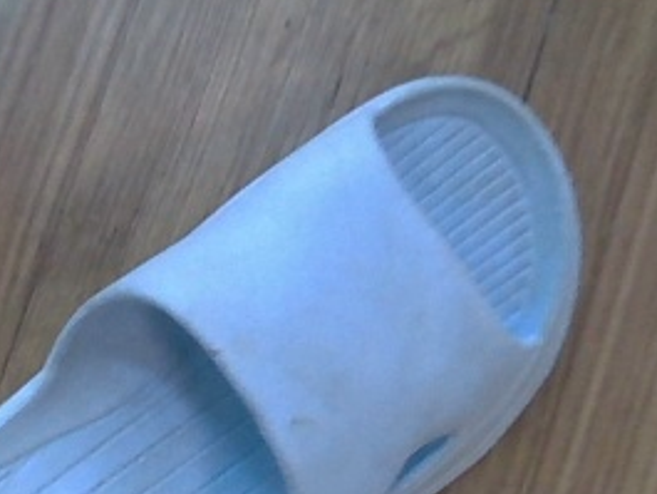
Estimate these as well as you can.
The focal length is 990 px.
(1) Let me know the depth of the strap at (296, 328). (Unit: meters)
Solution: About 0.232 m.
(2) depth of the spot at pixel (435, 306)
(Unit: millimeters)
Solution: About 252 mm.
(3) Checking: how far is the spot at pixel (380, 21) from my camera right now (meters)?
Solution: About 0.313 m.
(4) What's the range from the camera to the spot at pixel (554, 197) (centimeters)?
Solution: About 28.5 cm.
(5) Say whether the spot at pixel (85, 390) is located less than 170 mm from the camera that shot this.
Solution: No.
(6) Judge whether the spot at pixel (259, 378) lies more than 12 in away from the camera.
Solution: No.
